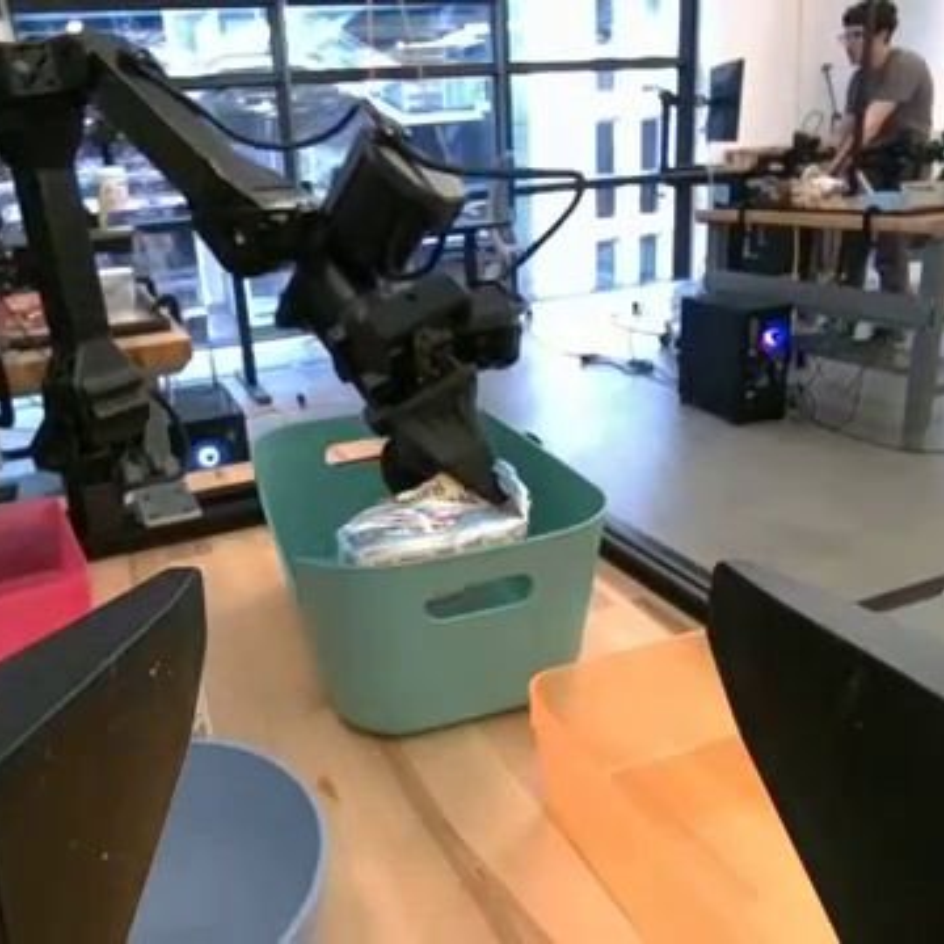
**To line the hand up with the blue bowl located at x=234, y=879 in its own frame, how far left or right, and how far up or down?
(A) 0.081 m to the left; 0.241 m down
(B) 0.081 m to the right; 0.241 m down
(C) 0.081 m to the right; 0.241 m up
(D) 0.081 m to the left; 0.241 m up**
A

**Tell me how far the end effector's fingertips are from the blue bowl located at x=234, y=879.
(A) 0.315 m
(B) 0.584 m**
A

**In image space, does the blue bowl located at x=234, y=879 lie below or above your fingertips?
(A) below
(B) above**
A

